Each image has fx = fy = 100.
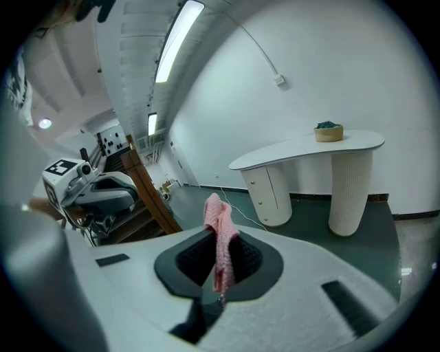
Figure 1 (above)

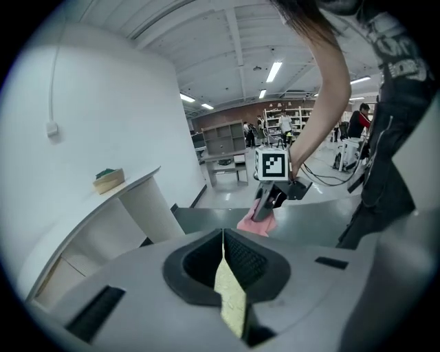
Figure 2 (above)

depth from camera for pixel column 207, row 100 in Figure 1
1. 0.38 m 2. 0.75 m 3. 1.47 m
3.
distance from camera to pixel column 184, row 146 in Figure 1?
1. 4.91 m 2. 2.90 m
2.
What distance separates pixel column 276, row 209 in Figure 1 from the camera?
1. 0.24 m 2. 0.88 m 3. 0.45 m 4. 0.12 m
2.
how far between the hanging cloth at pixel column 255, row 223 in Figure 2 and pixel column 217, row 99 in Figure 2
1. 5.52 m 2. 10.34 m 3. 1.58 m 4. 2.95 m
1.
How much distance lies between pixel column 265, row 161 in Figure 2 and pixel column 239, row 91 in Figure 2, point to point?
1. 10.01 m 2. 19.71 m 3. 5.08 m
3.
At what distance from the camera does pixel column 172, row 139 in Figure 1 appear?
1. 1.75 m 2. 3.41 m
2.
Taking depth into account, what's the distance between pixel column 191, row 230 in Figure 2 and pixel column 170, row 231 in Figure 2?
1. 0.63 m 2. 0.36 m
2.
